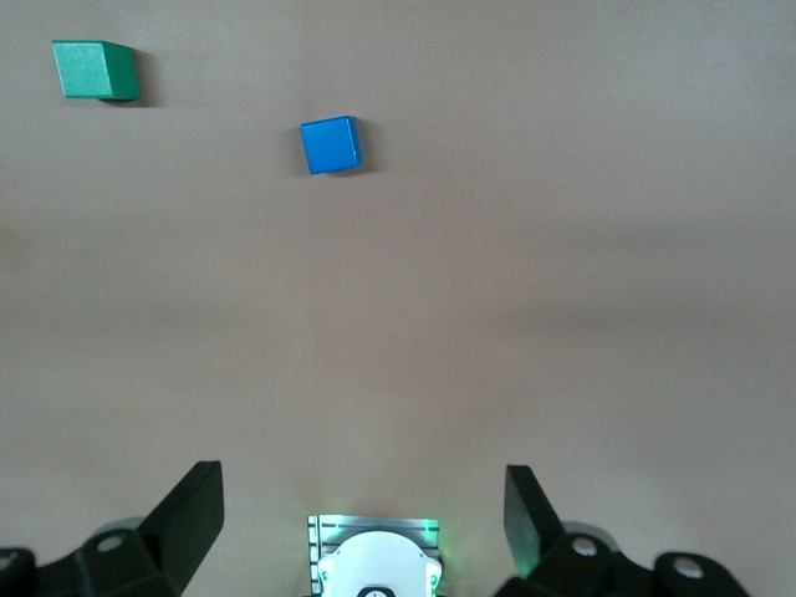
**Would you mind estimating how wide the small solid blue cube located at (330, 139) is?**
The small solid blue cube located at (330, 139): about 5.2 cm.

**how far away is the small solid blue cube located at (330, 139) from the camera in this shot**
Somewhere near 47.4 cm.

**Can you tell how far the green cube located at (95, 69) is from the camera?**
45.2 cm, roughly.

